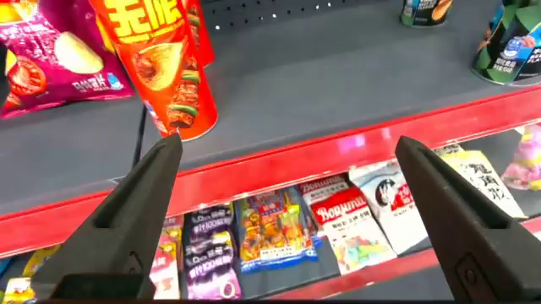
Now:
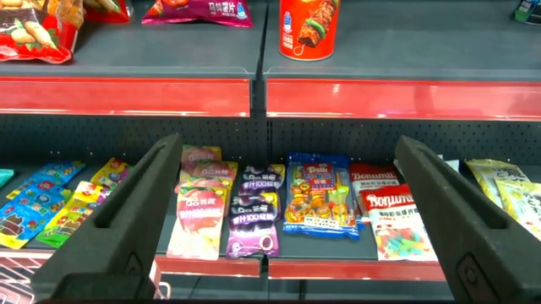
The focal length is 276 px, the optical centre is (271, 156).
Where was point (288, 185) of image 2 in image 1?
[238, 219]
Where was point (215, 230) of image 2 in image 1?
[172, 291]
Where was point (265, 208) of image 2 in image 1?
[220, 250]
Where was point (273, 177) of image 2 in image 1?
[222, 213]
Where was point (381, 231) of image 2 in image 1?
[338, 244]
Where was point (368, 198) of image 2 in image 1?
[318, 212]
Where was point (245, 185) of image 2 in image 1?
[195, 229]
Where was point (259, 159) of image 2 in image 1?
hidden
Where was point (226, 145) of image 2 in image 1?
hidden
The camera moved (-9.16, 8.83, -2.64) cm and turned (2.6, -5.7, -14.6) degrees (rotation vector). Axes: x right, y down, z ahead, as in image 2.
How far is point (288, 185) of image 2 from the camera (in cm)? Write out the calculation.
Same point in image 1: (238, 219)
Lens distortion: small
Without the rotation = (238, 219) rotated by (-2.6, 5.7, 14.6) degrees = (249, 225)
Disparity in y = 225 - 185 = 40 px
Pixels from centre = 225 - 156 = 69 px
Depth = (focal length * move down - pixels from centre * move ahead) / disparity = (276 * 8.83 - 69 * (-2.64)) / 40 = (2437.08 - (-182.16)) / 40 = 2619.24 / 40 = 65.5 cm
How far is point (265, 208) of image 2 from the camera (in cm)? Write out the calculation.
Same point in image 1: (220, 250)
Lens distortion: small
Without the rotation = (220, 250) rotated by (-2.6, 5.7, 14.6) degrees = (224, 250)
Disparity in y = 250 - 208 = 42 px
Pixels from centre = 250 - 156 = 94 px
Depth = (focal length * move down - pixels from centre * move ahead) / disparity = (276 * 8.83 - 94 * (-2.64)) / 42 = (2437.08 - (-248.16)) / 42 = 2685.24 / 42 = 63.9 cm
